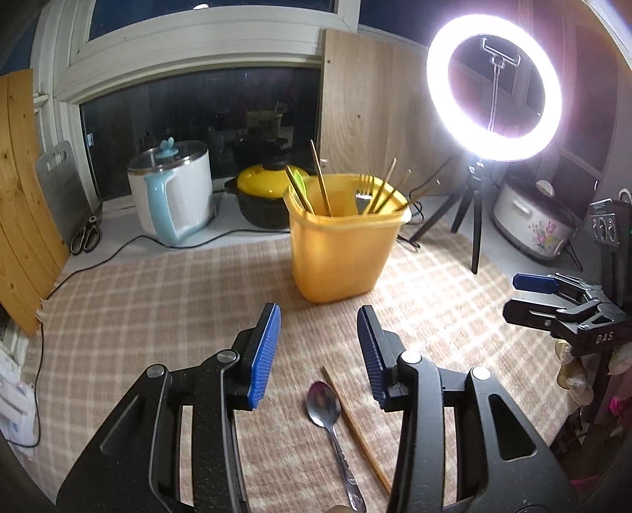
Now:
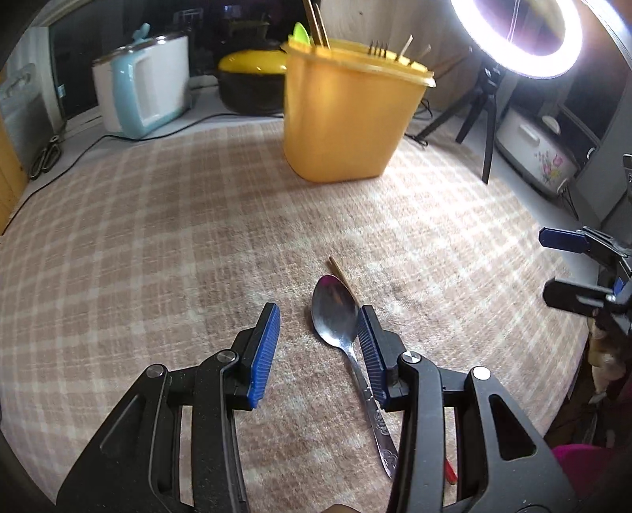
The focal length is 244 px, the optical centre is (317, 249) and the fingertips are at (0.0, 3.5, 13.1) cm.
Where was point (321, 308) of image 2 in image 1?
[314, 401]
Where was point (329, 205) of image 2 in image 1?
[326, 322]
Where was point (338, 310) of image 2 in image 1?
[325, 403]
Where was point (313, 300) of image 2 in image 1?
[309, 396]
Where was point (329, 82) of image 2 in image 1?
[319, 241]
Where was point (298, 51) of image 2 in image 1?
[295, 212]
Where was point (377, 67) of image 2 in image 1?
[355, 224]
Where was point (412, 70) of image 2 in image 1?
[386, 216]
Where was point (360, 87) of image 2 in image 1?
[344, 240]
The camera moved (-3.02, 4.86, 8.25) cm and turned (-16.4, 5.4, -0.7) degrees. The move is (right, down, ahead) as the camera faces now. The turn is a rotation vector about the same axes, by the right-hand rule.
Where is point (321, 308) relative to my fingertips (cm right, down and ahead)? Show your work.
Same point in image 1: (314, 401)
Lens distortion: large, but it has little effect on this depth
Without the rotation = (314, 401) rotated by (16.4, -5.4, 0.7) degrees = (291, 317)
Disparity in x = 291 − 321 = -30 px
Pixels from centre = 291 − 317 = -26 px
Depth = (focal length × move right − pixels from centre × move ahead) ÷ disparity = (244 × (-3.02) − (-26) × 8.25) ÷ (-30) = (-736.88 − (-214.5)) ÷ (-30) = -522.38 ÷ (-30) = 17.4 cm
Right of the camera = (x − centre x) × depth ÷ focal length = (321 − 317) × 17.4 ÷ 244 = 0.3 cm
Down from the camera = (y − centre y) × depth ÷ focal length = (308 − 249) × 17.4 ÷ 244 = 4.2 cm
Offset = (right, down, depth) − fingertips = (0.3, 4.2, 17.4) − (0.0, 3.5, 13.1) = (0.3, 0.7, 4.3) cm
If I closed now, would that point be between the fingertips? no
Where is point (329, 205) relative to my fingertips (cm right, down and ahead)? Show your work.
Same point in image 1: (326, 322)
Lens distortion: too large to triangulate
Depth by eye ≈ 23.8 cm
Right of the camera = (x − centre x) × depth ÷ focal length = (329 − 317) × 23.8 ÷ 244 = 1.2 cm
Down from the camera = (y − centre y) × depth ÷ focal length = (205 − 249) × 23.8 ÷ 244 = -4.3 cm
Offset = (right, down, depth) − fingertips = (1.2, -4.3, 23.8) − (0.0, 3.5, 13.1) = (1.2, -7.8, 10.7) cm
If I closed now, would that point be between the fingertips? no
